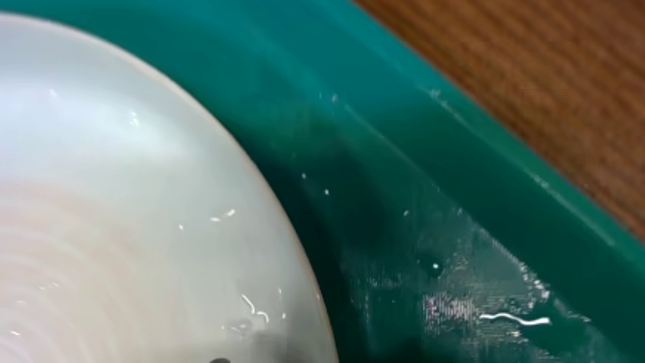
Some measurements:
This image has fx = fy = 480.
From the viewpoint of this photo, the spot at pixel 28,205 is 11.7 centimeters away.
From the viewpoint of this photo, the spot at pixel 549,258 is 10.7 centimeters away.
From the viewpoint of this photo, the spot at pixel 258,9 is 12.4 centimeters away.
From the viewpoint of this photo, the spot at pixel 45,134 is 11.4 centimeters away.
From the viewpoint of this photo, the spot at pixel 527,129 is 11.3 centimeters away.
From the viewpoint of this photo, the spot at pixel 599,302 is 10.4 centimeters away.
